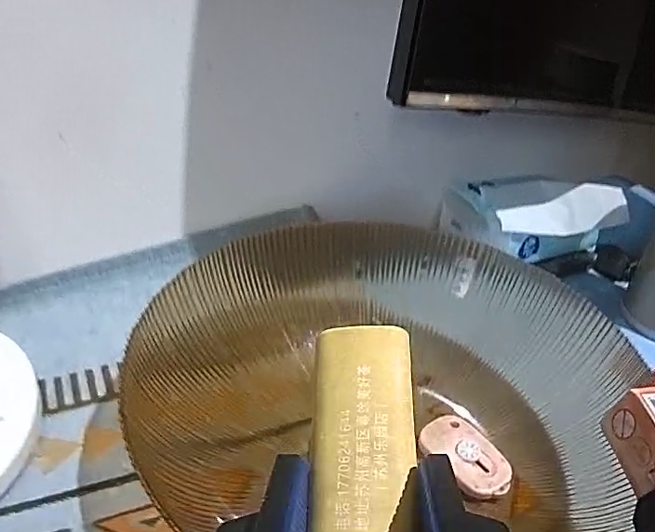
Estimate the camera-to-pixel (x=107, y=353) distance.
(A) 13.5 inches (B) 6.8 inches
A
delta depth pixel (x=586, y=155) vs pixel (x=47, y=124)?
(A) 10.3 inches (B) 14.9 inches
A
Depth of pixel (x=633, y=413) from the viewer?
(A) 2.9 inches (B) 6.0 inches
B
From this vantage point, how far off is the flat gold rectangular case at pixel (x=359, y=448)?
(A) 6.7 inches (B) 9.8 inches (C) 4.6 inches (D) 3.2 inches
C
